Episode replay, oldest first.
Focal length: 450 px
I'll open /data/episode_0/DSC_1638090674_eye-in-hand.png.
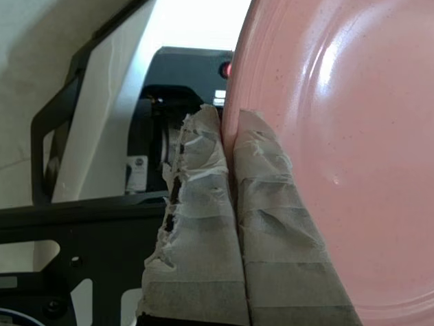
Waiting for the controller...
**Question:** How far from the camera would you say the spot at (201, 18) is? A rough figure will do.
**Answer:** 0.64 metres

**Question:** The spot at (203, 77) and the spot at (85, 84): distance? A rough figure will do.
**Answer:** 0.17 metres

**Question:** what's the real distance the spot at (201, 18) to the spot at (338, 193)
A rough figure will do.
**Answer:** 0.52 metres

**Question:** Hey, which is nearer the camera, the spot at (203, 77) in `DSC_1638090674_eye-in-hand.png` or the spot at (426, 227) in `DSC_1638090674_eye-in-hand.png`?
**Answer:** the spot at (426, 227) in `DSC_1638090674_eye-in-hand.png`

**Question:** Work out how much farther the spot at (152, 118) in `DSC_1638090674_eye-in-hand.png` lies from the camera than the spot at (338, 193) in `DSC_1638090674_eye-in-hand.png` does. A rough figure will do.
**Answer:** 0.52 metres

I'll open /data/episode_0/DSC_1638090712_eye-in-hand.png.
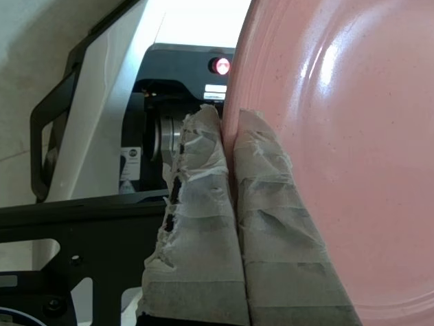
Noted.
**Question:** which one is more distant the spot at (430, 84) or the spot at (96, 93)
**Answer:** the spot at (96, 93)

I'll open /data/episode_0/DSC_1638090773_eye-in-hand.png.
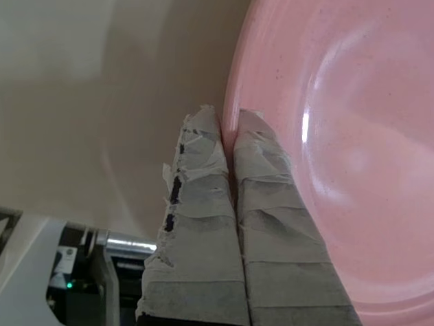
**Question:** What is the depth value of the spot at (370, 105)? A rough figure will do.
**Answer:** 0.18 metres

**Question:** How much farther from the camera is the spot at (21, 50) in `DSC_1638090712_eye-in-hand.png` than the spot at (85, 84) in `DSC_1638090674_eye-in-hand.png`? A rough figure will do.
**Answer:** 0.19 metres

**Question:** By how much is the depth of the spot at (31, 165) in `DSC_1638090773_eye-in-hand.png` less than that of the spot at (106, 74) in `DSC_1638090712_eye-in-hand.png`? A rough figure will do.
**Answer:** 0.52 metres

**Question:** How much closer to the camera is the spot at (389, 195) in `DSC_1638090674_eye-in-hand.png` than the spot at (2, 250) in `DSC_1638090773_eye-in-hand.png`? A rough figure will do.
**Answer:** 0.66 metres

